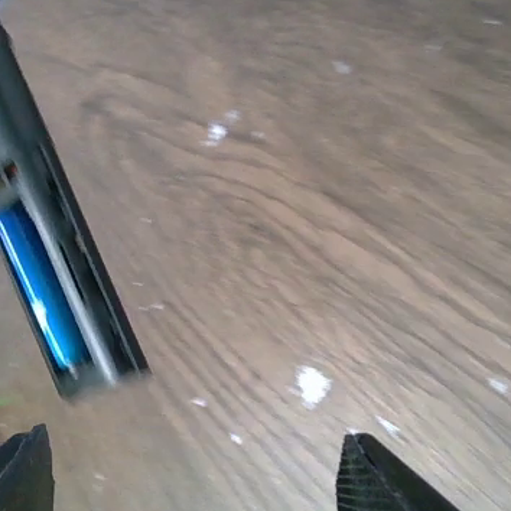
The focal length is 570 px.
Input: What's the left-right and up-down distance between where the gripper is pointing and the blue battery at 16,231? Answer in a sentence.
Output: For the TCP to aim directly at the blue battery at 16,231, the required in-plane correction is 5.1 cm left and 1.7 cm up.
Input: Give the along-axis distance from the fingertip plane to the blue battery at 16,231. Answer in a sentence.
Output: The gripper's remaining advance to be level with the blue battery at 16,231 is 6.4 cm.
